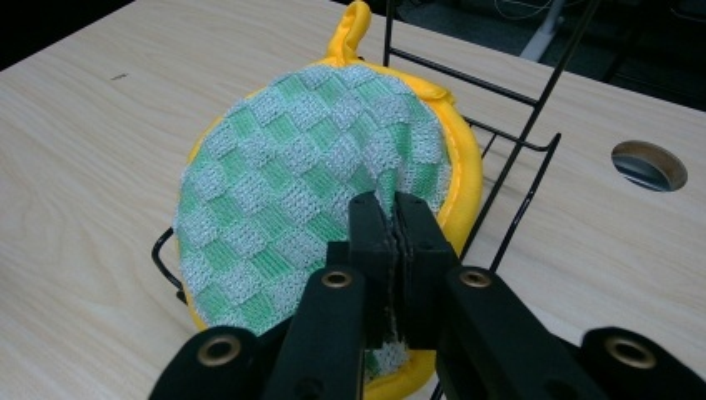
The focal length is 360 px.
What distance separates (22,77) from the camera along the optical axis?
34.8 centimetres

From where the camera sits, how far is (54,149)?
0.293 m

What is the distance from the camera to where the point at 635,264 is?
22.2 centimetres

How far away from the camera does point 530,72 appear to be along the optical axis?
1.084 feet

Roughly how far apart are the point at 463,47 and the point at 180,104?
0.892 ft

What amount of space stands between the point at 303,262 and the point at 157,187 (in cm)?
20.5

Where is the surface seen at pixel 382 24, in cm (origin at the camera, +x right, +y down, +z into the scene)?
(3.2, -18.6, 38.3)

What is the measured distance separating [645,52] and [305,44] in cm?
154.3

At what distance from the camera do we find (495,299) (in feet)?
0.213

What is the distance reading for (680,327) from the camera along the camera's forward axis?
0.201 meters

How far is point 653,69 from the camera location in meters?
1.283

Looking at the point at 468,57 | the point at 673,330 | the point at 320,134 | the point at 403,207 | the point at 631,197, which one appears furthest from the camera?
the point at 468,57

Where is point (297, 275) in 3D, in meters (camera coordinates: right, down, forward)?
(-0.016, 0.023, 0.108)

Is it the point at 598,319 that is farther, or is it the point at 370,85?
the point at 598,319

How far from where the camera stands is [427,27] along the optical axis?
5.066ft

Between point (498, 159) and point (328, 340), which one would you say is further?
point (498, 159)

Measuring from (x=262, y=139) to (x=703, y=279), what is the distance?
0.267 meters
